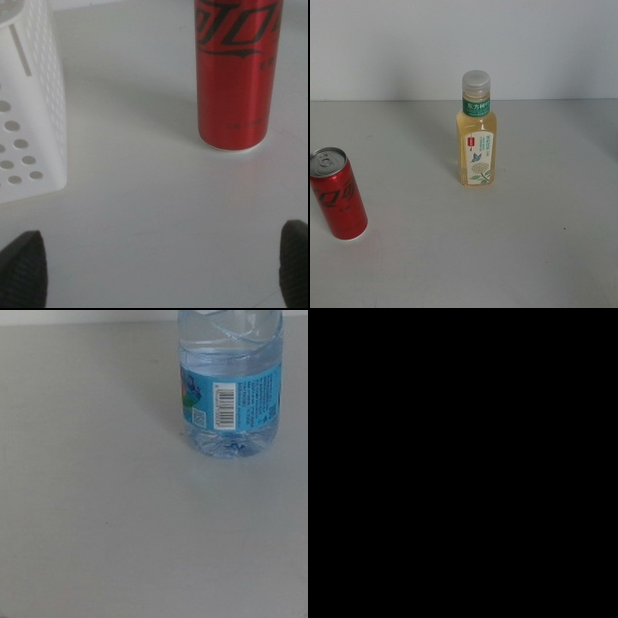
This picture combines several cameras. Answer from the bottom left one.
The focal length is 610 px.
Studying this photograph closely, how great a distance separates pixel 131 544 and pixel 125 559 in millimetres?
13

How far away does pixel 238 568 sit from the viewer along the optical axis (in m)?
0.322

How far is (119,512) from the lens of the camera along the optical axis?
37.0cm

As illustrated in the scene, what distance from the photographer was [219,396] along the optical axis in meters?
0.382

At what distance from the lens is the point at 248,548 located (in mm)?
335

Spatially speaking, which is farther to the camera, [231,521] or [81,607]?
[231,521]

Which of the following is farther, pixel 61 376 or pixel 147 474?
pixel 61 376

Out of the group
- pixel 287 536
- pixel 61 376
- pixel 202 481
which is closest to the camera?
pixel 287 536

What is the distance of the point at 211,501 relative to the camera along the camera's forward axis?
14.73 inches

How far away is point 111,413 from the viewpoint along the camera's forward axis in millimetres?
479

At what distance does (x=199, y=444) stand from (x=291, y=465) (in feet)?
0.205

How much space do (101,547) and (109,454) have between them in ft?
0.326

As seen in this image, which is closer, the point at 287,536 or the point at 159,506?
the point at 287,536

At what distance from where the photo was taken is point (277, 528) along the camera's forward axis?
0.348 meters

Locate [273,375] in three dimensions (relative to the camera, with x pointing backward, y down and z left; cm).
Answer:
(-38.3, -5.5, -7.5)

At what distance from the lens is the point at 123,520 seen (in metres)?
0.363

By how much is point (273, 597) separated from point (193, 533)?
2.60 inches

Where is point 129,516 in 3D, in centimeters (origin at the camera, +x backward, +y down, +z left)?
(-36.7, 3.2, 1.5)

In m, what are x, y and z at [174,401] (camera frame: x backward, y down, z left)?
(-0.489, -0.049, -0.016)

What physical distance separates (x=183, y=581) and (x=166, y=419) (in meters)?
0.177

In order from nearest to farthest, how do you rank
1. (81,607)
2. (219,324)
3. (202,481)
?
(81,607) < (219,324) < (202,481)

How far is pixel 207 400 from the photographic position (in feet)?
1.269

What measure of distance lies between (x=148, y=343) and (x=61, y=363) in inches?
3.48
